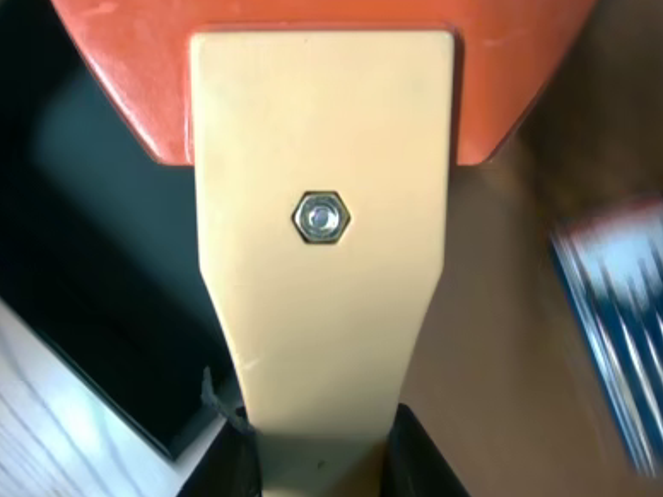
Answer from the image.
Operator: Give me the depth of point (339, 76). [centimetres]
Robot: Approx. 6.9 centimetres
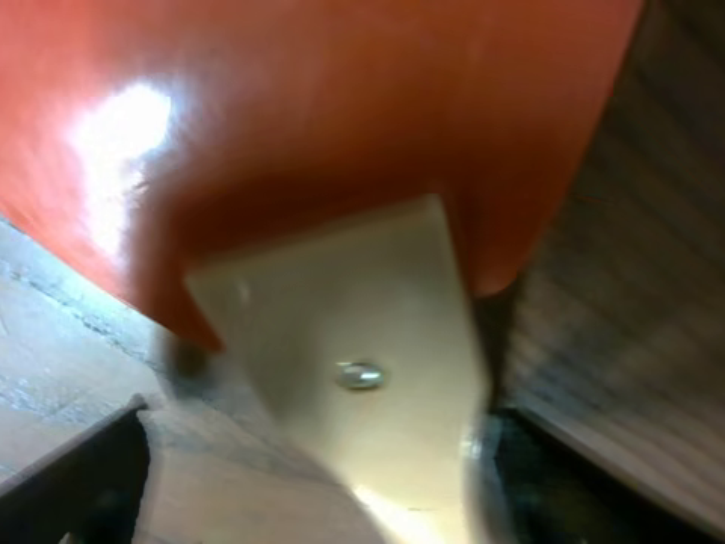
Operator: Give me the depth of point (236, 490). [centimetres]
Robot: Approx. 12.1 centimetres
